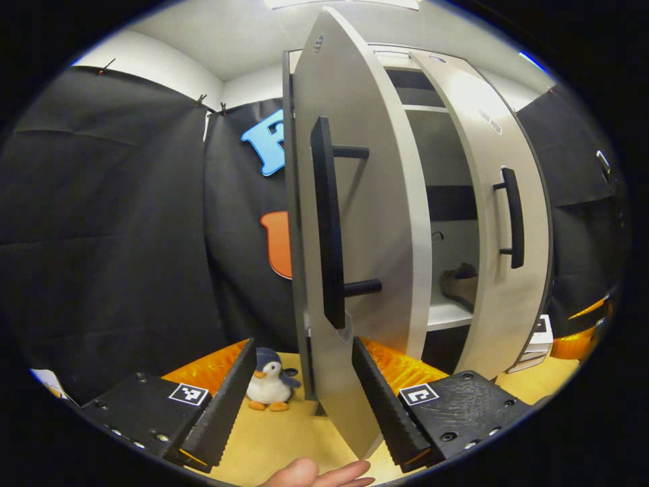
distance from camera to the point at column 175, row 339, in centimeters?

52.6 cm

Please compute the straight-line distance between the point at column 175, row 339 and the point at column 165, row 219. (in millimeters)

454 mm

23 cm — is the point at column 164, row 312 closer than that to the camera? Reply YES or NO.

NO

